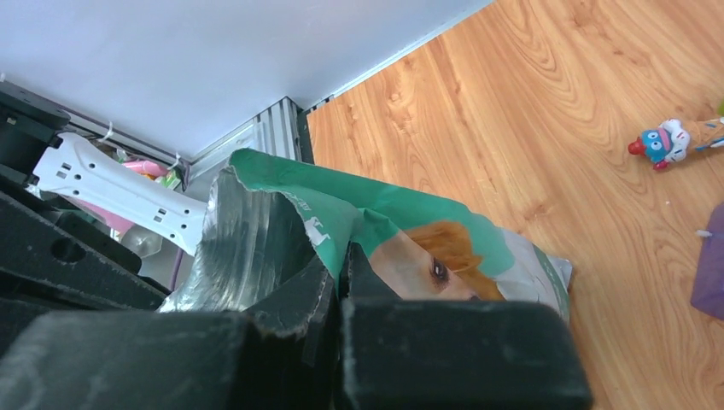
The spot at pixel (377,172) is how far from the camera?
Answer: 0.553 m, roughly.
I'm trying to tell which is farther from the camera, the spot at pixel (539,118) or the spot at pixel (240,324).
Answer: The spot at pixel (539,118) is deeper.
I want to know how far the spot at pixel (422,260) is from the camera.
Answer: I'd say 0.164 m.
